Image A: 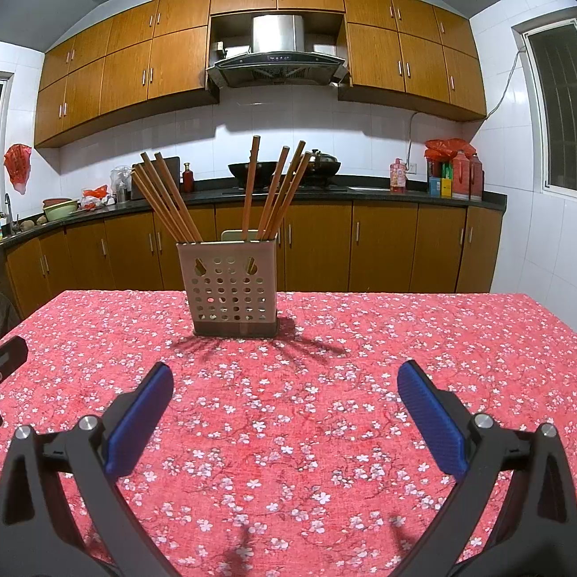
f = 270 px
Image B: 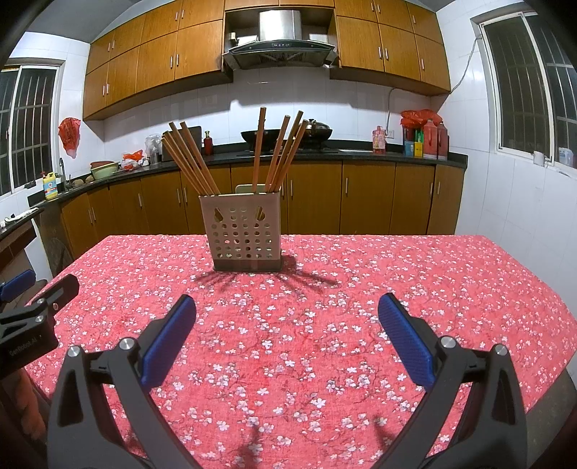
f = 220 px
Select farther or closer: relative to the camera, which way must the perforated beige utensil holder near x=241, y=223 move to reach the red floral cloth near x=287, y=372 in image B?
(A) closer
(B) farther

(A) closer

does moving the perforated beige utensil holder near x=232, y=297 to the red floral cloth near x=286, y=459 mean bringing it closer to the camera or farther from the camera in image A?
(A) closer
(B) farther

(A) closer

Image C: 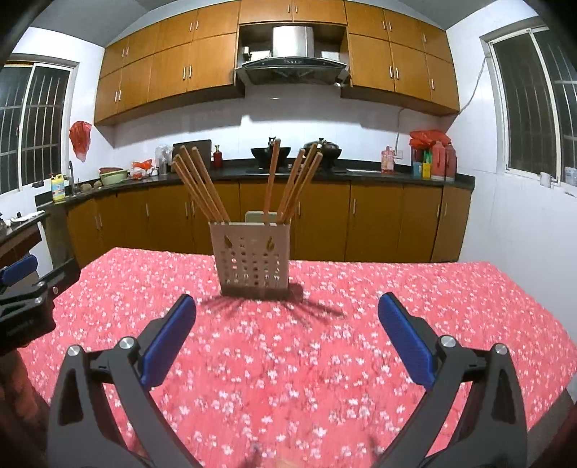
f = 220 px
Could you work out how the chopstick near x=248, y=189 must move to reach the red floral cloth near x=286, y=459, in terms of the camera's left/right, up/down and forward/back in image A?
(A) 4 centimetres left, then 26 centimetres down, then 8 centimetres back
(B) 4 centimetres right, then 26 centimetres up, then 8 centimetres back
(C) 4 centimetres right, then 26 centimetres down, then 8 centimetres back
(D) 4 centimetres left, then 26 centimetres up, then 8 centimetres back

(C) 4 centimetres right, then 26 centimetres down, then 8 centimetres back

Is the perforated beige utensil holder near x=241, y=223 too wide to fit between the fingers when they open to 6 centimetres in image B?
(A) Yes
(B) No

(A) Yes

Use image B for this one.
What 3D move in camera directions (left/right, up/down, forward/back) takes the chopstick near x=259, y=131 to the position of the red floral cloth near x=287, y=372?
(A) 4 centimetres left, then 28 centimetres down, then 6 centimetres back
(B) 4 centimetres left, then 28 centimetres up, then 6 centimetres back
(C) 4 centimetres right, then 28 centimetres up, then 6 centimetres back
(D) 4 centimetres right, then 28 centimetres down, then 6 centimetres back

(D) 4 centimetres right, then 28 centimetres down, then 6 centimetres back

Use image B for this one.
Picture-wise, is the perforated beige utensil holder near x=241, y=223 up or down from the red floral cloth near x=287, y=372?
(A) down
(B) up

(B) up

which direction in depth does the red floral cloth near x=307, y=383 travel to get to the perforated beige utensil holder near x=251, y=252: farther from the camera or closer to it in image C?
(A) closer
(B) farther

(B) farther

